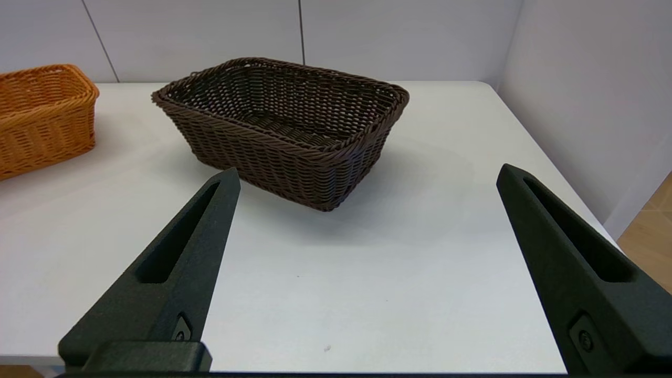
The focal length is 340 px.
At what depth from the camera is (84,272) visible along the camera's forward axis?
0.337m

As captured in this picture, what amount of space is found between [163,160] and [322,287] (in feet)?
1.092

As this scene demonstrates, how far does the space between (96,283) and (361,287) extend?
257 mm

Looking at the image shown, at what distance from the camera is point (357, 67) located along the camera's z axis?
0.711m

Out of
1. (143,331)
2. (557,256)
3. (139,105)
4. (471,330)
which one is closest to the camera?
(143,331)

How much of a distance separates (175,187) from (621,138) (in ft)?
1.800

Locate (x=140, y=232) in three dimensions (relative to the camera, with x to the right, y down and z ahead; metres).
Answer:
(-0.222, 0.047, 0.381)

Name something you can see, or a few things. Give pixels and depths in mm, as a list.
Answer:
- orange-tan basket (44,115): 454 mm

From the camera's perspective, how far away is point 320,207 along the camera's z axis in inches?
15.54

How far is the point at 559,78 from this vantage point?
0.508 m

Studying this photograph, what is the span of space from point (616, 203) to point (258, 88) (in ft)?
1.705

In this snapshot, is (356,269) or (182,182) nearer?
(356,269)

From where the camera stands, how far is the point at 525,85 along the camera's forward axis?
610mm

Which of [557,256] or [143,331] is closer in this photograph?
[143,331]

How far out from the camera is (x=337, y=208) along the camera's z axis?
0.405 metres

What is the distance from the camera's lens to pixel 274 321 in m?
0.291

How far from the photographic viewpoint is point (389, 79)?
0.723 meters

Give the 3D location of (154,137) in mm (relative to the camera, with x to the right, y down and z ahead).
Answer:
(-301, -88, 556)
